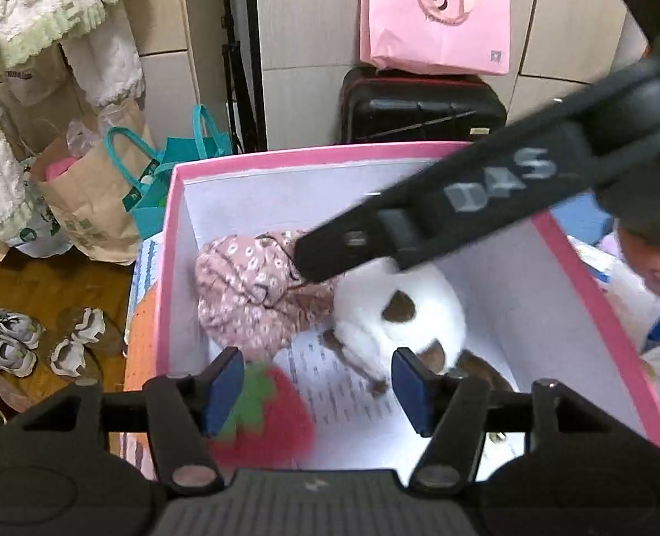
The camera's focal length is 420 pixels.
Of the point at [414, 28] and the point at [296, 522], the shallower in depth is the point at [296, 522].
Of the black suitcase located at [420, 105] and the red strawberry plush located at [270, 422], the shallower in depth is the red strawberry plush.
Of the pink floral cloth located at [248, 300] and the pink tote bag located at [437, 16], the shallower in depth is the pink floral cloth.
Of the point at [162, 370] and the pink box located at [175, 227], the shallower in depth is the point at [162, 370].
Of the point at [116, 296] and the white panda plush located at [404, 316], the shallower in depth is the white panda plush located at [404, 316].
